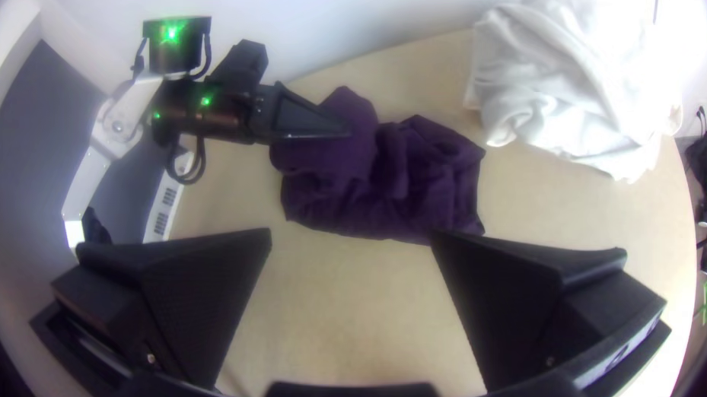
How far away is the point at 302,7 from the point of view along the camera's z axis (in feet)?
1.683

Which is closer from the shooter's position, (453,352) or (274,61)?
(453,352)

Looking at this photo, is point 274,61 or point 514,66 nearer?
point 514,66

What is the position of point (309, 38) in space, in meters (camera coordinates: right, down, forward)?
(-0.122, -0.432, 0.608)

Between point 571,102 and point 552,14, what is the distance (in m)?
0.079

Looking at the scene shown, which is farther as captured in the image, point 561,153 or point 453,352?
point 453,352

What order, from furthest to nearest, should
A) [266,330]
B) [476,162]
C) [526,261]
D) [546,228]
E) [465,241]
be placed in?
[266,330] → [476,162] → [546,228] → [465,241] → [526,261]

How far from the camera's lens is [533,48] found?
15.9cm

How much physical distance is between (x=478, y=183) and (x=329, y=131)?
19.8cm

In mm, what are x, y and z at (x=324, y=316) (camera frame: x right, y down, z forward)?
(-40, 167, 340)

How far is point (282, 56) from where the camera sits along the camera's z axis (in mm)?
685

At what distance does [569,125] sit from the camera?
156mm

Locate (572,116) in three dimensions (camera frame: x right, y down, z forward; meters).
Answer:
(0.181, -0.061, 0.151)

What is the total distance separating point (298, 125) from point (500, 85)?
19.1cm

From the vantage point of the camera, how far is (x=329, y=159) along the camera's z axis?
242 millimetres

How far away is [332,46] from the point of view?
62.7cm

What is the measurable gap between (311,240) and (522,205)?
302mm

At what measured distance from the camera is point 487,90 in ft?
0.744

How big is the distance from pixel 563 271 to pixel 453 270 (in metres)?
0.051

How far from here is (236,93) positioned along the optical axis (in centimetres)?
19.2

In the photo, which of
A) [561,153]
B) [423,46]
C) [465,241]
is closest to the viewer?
[465,241]

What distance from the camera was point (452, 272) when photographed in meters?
0.093

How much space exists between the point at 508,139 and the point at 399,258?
192mm
